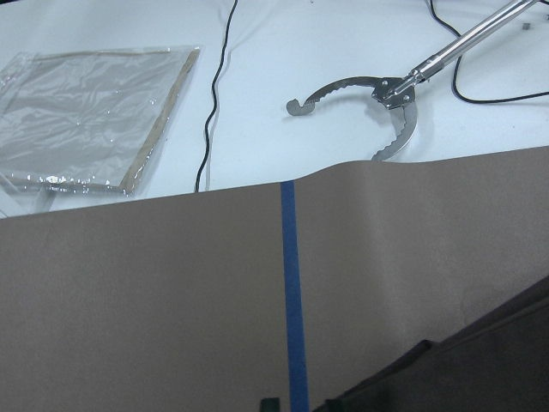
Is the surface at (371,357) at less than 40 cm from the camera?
Yes.
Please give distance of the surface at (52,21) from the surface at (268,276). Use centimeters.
78.5 cm.
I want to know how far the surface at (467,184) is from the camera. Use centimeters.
26.9 cm.
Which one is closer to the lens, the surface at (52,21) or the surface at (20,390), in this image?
The surface at (20,390).
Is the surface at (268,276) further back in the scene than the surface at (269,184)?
No.
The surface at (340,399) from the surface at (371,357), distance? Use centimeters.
2.8 cm.
